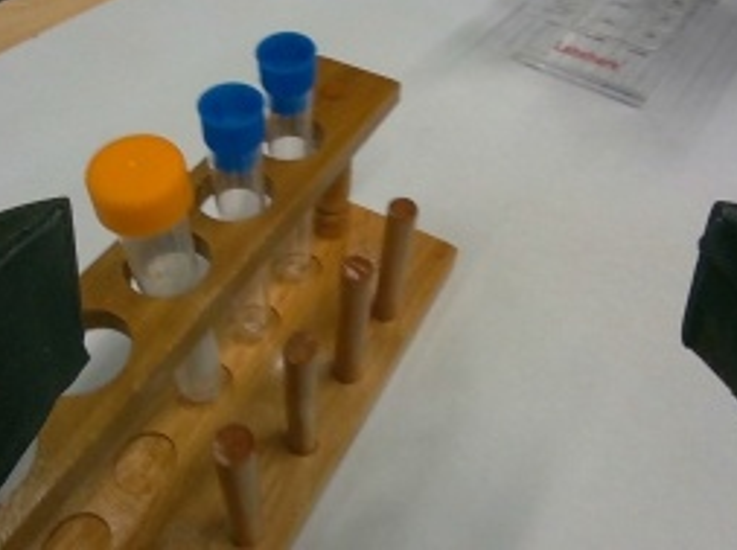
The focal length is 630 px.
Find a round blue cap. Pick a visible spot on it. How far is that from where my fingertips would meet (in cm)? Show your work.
Where the fingertips would meet: at (381, 237), depth ≈ 11.2 cm
Round blue cap: at (231, 103), depth ≈ 15.4 cm
Ahead = object depth − fingertip depth = 15.4 − 11.2 = 4.2 cm
Right of the fingertips ≈ -3.3 cm
Down from the fingertips ≈ -3.0 cm
Distance = √(ahead² + right² + down²) = √(4.2² + (-3.3)² + (-3.0)²) = 6.1 cm
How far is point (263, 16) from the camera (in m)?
0.421
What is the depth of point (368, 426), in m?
0.223
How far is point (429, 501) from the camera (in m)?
0.204
